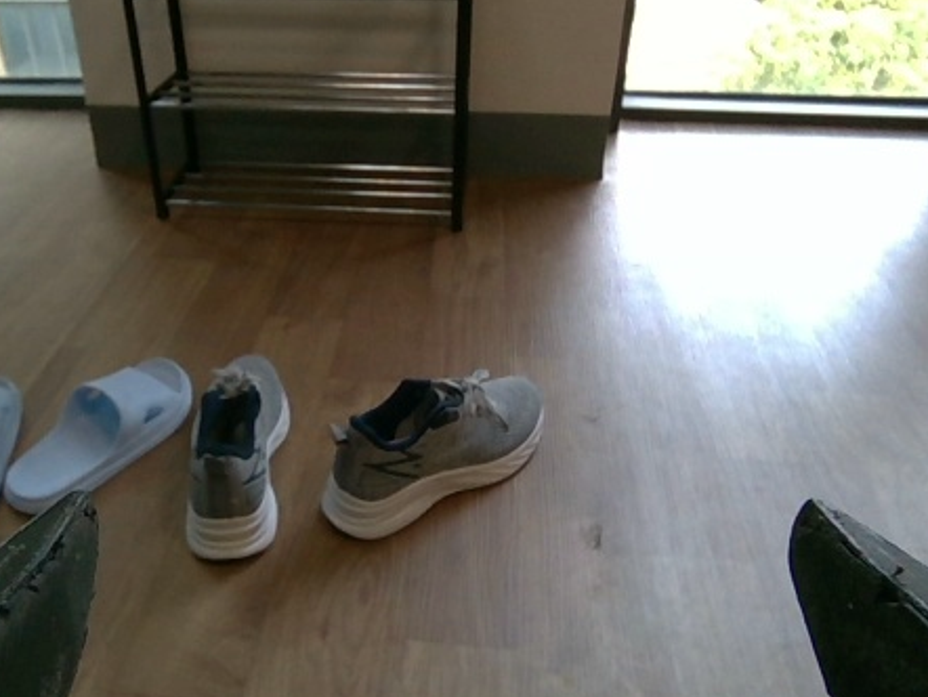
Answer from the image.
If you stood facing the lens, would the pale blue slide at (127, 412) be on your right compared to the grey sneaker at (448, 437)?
yes
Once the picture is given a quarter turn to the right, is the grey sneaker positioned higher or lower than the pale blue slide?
lower
